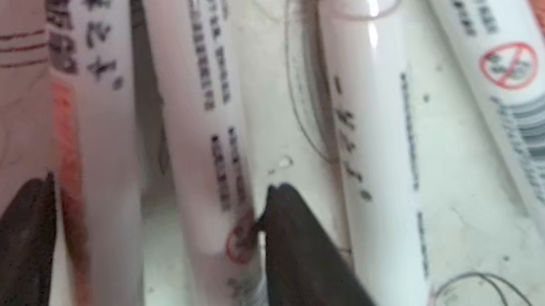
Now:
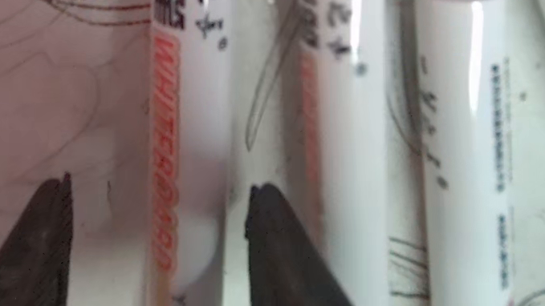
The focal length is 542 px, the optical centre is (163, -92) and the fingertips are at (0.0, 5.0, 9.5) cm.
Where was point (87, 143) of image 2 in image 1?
[2, 181]
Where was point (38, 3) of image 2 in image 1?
out of view
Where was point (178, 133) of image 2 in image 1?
[81, 174]
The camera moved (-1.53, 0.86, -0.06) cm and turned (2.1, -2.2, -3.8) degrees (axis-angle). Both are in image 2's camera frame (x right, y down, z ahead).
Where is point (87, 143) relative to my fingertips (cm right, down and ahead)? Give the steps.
Match in image 1: (2, 181)
Lens distortion: small
With the camera's turn undone = (2, 181) rotated by (-2.1, 2.2, 3.8) degrees = (3, 192)
Shift in x = 3 - 87 = -84 px
Pixels from centre = 3 - 163 = -160 px
Depth = (focal length * move right - pixels from centre * move ahead) / shift = (542 * (-1.53) - (-160) * (-0.06)) / (-84) = (-829.26 - 9.6) / (-84) = -838.86 / (-84) = 10.0 cm
Right of the camera ≈ -1.4 cm
Down from the camera ≈ 4.1 cm
From the fingertips = (right, down, depth) - fingertips = (-1.4, 4.1, 10.0) - (0.0, 5.0, 9.5) = (-1.4, -0.9, 0.5) cm
Between the fingers? maybe
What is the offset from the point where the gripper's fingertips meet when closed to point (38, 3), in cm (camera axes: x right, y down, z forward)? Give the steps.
Match in image 1: out of view, so can't triangulate
Estimated depth ≈ 9.5 cm
Right of the camera = (x - centre x) * depth / focal length = (38 - 163) * 9.5 / 542 = -2.2 cm
Down from the camera = (y - centre y) * depth / focal length = (3 - (-92)) * 9.5 / 542 = 1.7 cm
From the fingertips = (right, down, depth) - fingertips = (-2.2, 1.7, 9.5) - (0.0, 5.0, 9.5) = (-2.2, -3.3, 0.0) cm
Between the fingers? no
